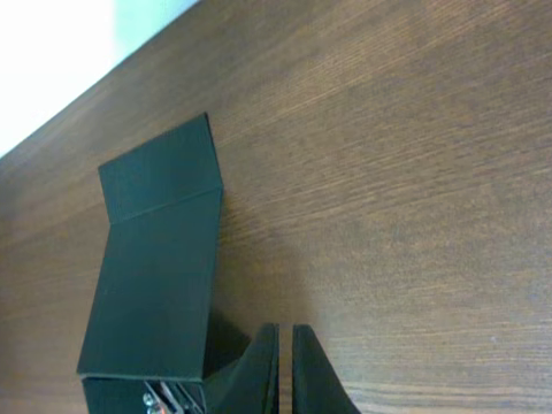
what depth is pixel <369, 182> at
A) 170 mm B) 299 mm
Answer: B
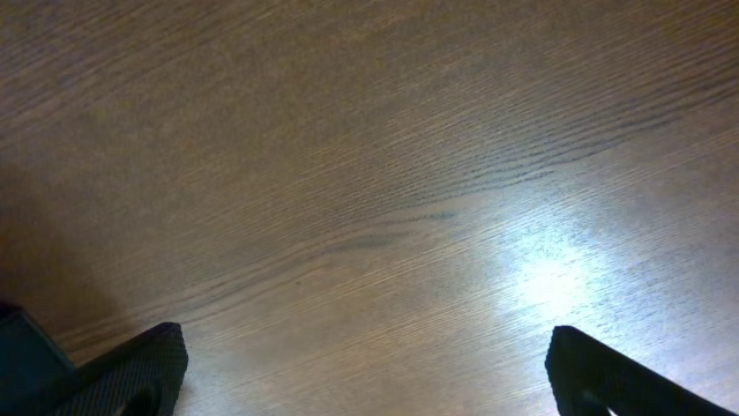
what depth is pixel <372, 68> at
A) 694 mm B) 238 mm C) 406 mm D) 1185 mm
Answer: B
